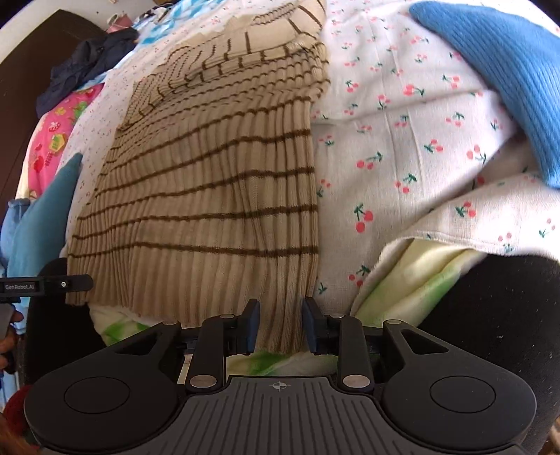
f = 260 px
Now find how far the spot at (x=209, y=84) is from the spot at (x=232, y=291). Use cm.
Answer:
approx 26.2 cm
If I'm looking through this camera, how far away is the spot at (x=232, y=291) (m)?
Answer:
The spot at (x=232, y=291) sits about 0.180 m away.
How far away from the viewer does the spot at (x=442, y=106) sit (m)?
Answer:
The depth is 0.141 m.
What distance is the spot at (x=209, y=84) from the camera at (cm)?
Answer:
The spot at (x=209, y=84) sits about 28.1 cm away.
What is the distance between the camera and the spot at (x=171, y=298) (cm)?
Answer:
Its depth is about 19.9 cm.
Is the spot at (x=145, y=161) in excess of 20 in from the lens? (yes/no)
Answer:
No
